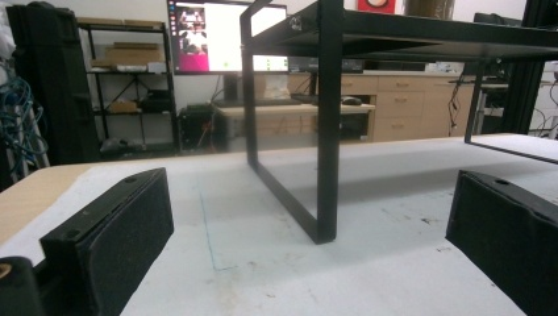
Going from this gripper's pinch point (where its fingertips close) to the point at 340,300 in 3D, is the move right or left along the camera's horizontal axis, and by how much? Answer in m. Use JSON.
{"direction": "right", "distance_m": 0.022}

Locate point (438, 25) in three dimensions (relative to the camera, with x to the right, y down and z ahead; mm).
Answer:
(116, -96, 206)

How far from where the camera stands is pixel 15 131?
1.635m

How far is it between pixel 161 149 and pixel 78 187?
9.239 feet

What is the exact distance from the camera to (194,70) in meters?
1.453

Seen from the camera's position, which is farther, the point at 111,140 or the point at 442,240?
the point at 111,140

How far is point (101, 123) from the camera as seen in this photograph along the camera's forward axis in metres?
2.941

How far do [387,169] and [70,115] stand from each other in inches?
86.83

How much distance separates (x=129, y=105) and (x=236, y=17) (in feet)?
5.675

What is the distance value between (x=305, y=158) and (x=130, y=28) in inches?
109.13

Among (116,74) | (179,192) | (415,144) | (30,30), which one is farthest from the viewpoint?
(116,74)

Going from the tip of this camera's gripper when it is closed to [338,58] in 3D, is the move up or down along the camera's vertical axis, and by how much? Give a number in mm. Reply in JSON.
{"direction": "up", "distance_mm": 67}

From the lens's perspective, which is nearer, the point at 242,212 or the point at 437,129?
the point at 242,212

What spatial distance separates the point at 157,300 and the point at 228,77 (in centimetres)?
156.2

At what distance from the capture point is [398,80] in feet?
9.331

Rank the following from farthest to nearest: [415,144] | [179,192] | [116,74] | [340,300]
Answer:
1. [116,74]
2. [415,144]
3. [179,192]
4. [340,300]

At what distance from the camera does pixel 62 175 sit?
36.4cm

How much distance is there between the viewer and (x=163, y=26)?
8.611ft

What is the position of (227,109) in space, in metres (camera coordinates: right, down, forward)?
(-0.239, -0.222, 1.306)

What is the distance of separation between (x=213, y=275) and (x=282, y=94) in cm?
157.7

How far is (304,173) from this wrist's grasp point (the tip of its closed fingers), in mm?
236

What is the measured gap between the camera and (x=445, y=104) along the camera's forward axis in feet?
9.892

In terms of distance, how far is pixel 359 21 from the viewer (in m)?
0.181

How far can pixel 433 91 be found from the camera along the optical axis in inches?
116.12

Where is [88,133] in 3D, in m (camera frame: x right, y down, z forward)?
(-1.383, -0.181, 2.059)

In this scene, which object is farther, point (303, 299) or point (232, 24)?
point (232, 24)

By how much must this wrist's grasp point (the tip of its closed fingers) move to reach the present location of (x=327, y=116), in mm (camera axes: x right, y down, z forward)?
(20, -33, 62)
